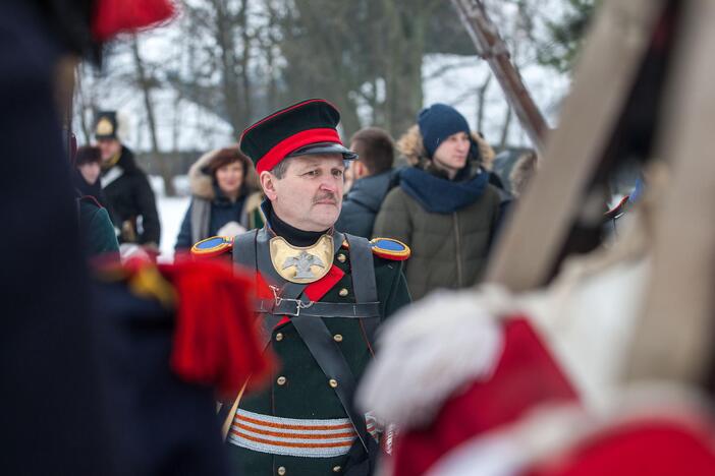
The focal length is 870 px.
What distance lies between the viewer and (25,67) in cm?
82

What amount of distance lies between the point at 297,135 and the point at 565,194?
2.04 m

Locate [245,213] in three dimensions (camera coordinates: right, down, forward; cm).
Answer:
(-76, -17, 598)

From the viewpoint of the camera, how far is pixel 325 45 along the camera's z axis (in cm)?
1777

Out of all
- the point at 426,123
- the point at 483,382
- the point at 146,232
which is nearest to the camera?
the point at 483,382

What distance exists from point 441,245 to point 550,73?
31.7 ft

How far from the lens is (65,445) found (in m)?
0.84

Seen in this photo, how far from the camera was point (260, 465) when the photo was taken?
2652 millimetres

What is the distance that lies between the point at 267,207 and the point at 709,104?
2.33 meters

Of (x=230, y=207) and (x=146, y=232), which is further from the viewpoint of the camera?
(x=146, y=232)

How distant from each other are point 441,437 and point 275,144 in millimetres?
2084

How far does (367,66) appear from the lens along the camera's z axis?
1797cm

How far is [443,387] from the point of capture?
3.41 ft

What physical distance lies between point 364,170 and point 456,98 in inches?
502

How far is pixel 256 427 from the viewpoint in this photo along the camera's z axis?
267cm

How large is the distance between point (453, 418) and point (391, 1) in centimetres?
1631

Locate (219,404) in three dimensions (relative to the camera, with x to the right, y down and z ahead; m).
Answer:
(-0.44, 0.53, 2.78)

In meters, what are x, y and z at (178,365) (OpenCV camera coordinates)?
(-0.22, 0.16, 1.09)

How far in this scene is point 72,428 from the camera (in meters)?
0.84

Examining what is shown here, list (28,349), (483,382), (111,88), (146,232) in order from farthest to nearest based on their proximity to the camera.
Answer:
(111,88) > (146,232) > (483,382) > (28,349)

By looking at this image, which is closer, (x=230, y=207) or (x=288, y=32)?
(x=230, y=207)

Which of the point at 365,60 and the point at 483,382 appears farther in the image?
the point at 365,60

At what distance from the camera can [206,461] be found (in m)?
1.10
